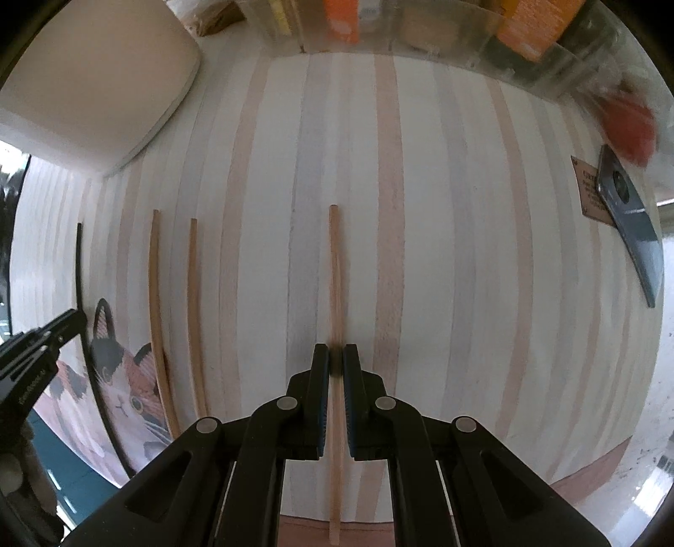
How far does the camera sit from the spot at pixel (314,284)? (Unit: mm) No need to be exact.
143 mm
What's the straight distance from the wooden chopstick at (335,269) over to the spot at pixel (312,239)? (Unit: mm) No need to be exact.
22 mm
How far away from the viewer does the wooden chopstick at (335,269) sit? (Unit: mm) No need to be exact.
140 mm
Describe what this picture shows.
A black two-jawed gripper is positioned around a thin wooden stick on a striped tabletop covering, with more thin sticks to the left and a clear container of items at the top.
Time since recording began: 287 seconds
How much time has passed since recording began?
287 seconds have passed since recording began.
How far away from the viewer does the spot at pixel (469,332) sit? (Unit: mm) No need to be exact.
140 mm
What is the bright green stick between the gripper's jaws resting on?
The stick between the jaws is light brown rather than bright green, and it is over a striped cloth.
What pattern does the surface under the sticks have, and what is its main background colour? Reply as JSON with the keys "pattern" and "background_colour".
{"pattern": "stripes", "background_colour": "off-white"}
